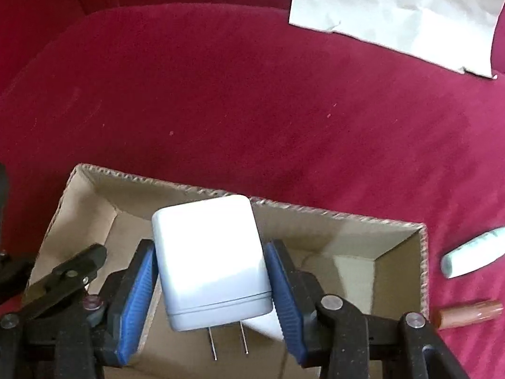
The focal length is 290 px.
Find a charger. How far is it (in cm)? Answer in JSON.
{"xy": [211, 260], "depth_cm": 10.5}
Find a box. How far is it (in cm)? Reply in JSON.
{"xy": [420, 260], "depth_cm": 11.8}
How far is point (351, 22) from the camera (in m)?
0.292
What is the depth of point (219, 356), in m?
0.162
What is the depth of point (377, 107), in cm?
24.1
